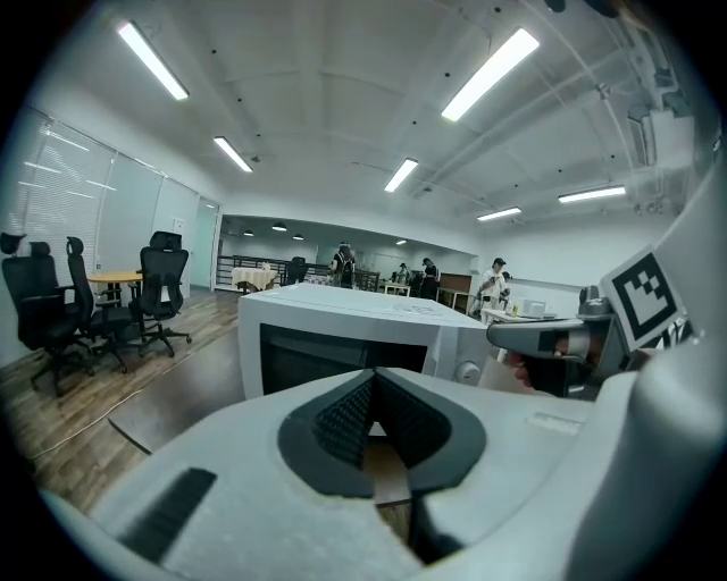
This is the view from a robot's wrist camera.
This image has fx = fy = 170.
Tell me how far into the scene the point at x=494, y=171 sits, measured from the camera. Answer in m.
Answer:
Approximately 2.64 m.
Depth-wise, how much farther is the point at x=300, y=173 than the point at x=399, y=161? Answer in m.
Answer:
Approximately 0.55 m.
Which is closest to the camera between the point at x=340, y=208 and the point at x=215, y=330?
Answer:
The point at x=215, y=330.
